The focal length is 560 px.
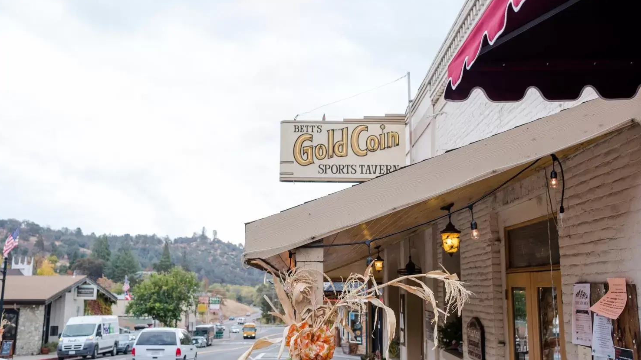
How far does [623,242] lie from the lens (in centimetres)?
376

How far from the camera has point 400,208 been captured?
368 centimetres

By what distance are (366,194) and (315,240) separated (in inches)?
17.8

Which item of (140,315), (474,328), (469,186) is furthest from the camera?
(140,315)

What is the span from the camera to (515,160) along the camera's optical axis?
365 cm

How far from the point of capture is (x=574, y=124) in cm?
364

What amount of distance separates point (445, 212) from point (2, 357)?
22068mm

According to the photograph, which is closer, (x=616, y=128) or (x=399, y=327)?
(x=616, y=128)

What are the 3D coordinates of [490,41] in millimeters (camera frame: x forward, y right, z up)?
(2823, 853, 694)

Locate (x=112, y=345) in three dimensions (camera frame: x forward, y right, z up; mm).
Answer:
(28028, -10357, -8222)

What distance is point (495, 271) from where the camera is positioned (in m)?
6.35

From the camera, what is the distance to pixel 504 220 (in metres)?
6.29

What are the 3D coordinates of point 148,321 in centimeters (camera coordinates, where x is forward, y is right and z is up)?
(5527, -1689, -1392)

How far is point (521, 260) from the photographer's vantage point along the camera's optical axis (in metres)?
5.90

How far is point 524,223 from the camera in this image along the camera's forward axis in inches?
227

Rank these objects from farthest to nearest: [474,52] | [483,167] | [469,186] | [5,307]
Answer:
[5,307], [469,186], [483,167], [474,52]

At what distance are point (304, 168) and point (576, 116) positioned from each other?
6219 mm

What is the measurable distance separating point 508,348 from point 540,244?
1308 mm

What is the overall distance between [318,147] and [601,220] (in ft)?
19.6

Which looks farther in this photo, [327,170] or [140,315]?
[140,315]

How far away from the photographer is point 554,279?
16.9 feet

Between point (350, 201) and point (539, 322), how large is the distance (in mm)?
2909
